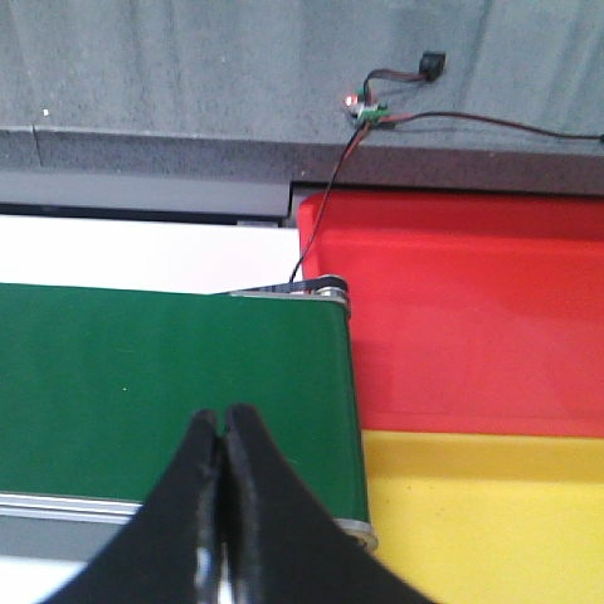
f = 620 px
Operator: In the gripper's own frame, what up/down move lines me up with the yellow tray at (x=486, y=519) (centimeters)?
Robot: It's 18.3 cm down.
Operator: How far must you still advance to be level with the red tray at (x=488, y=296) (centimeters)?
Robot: 37.4 cm more.
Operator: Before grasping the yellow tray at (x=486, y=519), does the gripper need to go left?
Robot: No
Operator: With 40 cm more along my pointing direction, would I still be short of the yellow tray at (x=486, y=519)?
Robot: No
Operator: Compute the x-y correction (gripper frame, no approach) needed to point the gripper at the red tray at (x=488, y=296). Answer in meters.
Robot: It's 0.214 m to the right and 0.113 m down.
